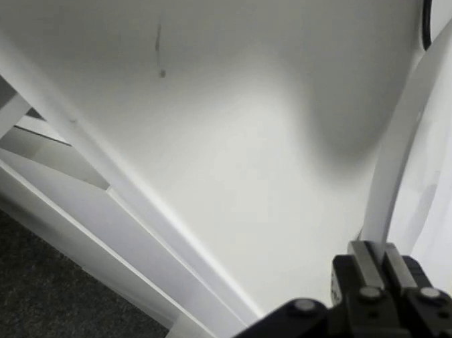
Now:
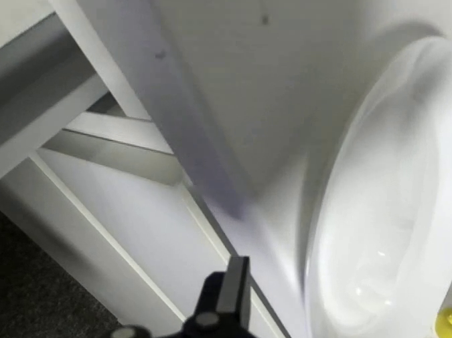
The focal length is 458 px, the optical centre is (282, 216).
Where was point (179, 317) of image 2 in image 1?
[135, 274]
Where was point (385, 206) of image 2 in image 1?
[295, 191]
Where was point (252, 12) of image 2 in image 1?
[149, 70]
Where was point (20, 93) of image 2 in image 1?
out of view
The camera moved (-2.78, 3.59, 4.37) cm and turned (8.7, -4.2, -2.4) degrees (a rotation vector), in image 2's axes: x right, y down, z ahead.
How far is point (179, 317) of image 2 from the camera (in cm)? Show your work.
In image 1: (135, 274)
Lens distortion: small
With the camera's turn undone = (135, 274) rotated by (-8.7, 4.2, 2.4) degrees = (164, 339)
Disparity in y = 339 − 317 = 22 px
Pixels from centre = 339 − 216 = 123 px
Depth = (focal length × move down − pixels from centre × move ahead) ÷ disparity = (458 × 3.59 − 123 × 4.37) ÷ 22 = (1644.22 − 537.51) ÷ 22 = 1106.71 ÷ 22 = 50.3 cm
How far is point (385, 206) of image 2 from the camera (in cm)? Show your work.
In image 1: (295, 191)
Lens distortion: small
With the camera's turn undone = (295, 191) rotated by (-8.7, 4.2, 2.4) degrees = (328, 262)
Disparity in x = 328 − 385 = -57 px
Pixels from centre = 328 − 282 = 46 px
Depth = (focal length × move right − pixels from centre × move ahead) ÷ disparity = (458 × (-2.78) − 46 × 4.37) ÷ (-57) = (-1273.24 − 201.02) ÷ (-57) = -1474.26 ÷ (-57) = 25.9 cm
